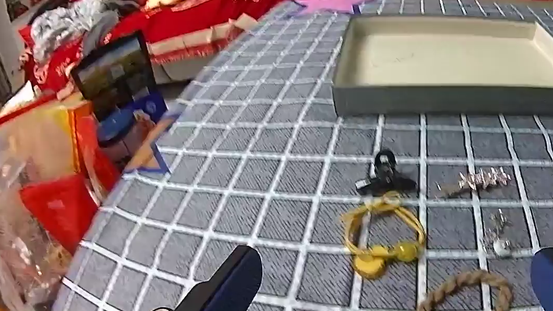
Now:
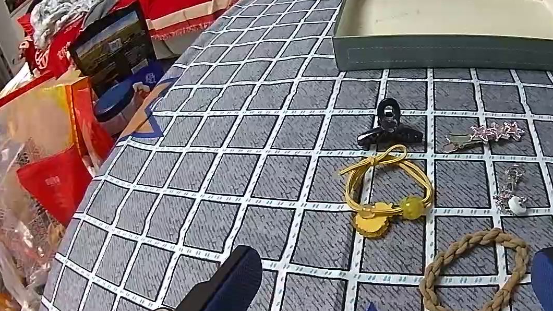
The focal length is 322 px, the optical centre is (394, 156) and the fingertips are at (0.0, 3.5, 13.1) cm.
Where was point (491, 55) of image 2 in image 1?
[481, 102]
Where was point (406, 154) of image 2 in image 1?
[400, 200]
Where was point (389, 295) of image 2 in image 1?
out of view
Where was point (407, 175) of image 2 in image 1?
[402, 220]
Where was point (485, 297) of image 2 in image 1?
out of view
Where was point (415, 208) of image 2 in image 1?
[409, 251]
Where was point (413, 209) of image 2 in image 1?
[407, 252]
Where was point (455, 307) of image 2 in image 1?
out of view
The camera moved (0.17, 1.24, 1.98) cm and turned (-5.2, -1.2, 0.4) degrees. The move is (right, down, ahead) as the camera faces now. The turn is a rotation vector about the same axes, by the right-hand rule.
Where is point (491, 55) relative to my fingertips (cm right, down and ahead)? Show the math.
In image 1: (481, 102)
Lens distortion: too large to triangulate
Depth: about 27.2 cm
Right of the camera: about 8.8 cm
Down from the camera: about -9.1 cm
From the fingertips = (right, down, depth) - fingertips = (8.8, -9.1, 27.2) - (0.0, 3.5, 13.1) = (8.8, -12.6, 14.1) cm
Between the fingers? no
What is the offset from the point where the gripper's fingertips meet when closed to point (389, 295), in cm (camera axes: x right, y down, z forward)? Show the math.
In image 1: out of view, so can't triangulate
Depth: about 15.3 cm
Right of the camera: about -0.3 cm
Down from the camera: about 7.1 cm
From the fingertips = (right, down, depth) - fingertips = (-0.3, 7.1, 15.3) - (0.0, 3.5, 13.1) = (-0.3, 3.6, 2.2) cm
Between the fingers? no
